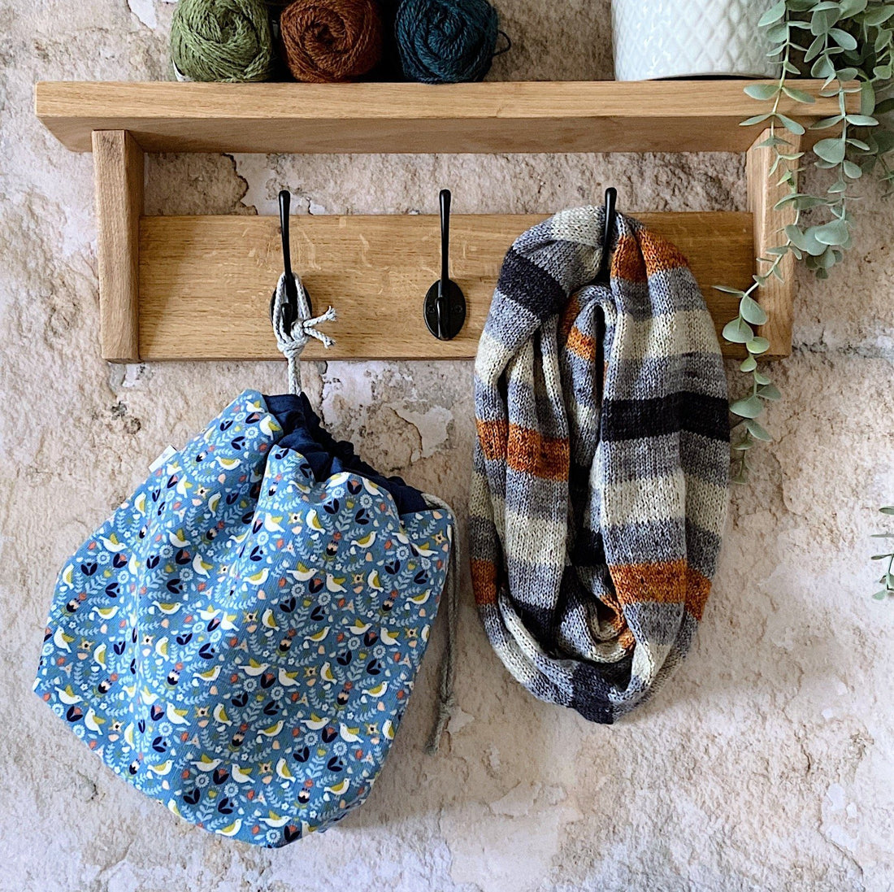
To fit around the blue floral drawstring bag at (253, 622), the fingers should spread 28 centimeters.
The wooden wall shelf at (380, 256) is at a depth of 95 centimeters.
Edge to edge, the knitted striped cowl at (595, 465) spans 18 centimeters.
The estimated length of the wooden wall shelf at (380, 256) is 58 centimeters.
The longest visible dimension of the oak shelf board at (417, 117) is 58 centimeters.
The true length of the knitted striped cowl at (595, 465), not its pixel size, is 37 centimeters.
